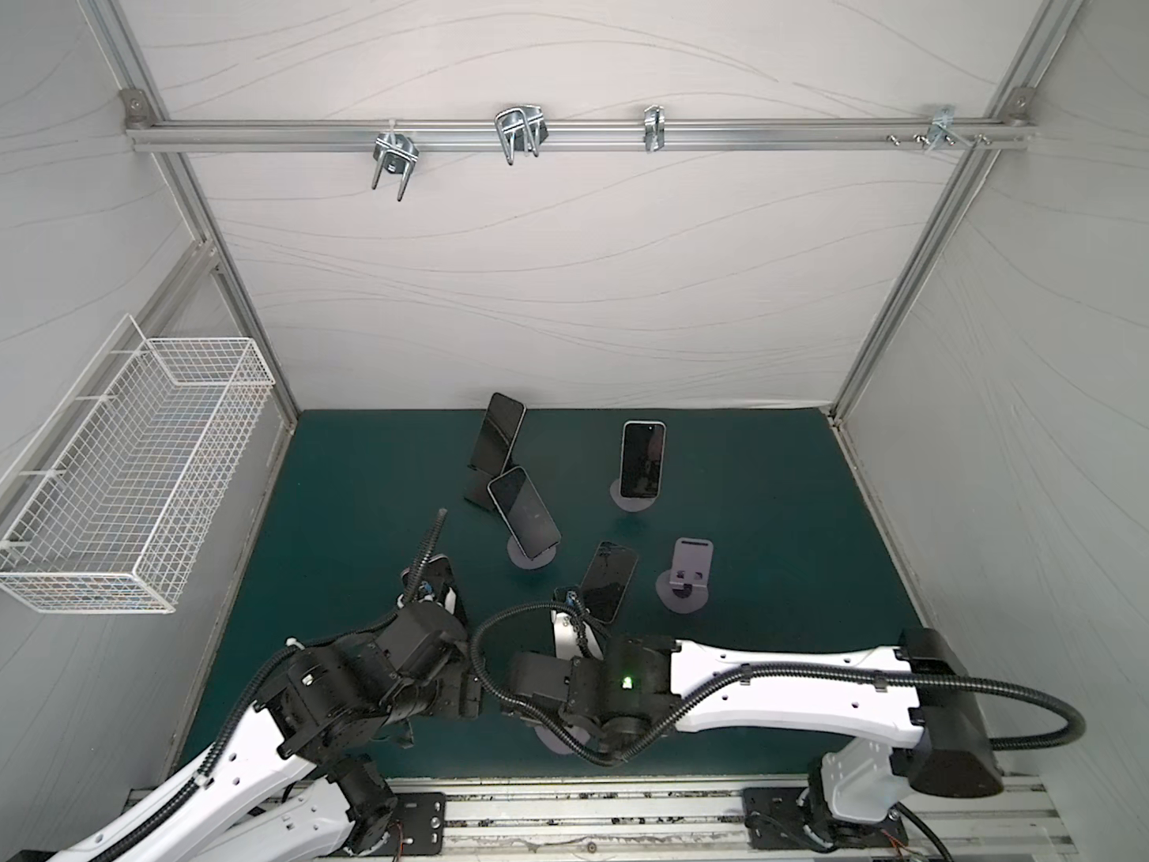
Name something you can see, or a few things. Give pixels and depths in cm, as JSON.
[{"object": "phone on black back stand", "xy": [497, 425], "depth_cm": 138.7}, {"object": "phone on back-centre purple stand", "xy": [513, 492], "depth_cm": 94.8}, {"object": "purple stand", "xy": [684, 588], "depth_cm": 91.9}, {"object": "phone on back-right purple stand", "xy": [641, 474], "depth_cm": 103.7}]
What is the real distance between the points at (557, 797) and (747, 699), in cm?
44.5
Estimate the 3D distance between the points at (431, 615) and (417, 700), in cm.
10.3
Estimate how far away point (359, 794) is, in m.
0.650
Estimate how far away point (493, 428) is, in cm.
138.4
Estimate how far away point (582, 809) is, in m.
0.773
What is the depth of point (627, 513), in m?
1.105
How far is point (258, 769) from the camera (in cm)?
44.1
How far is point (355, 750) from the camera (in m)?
0.495
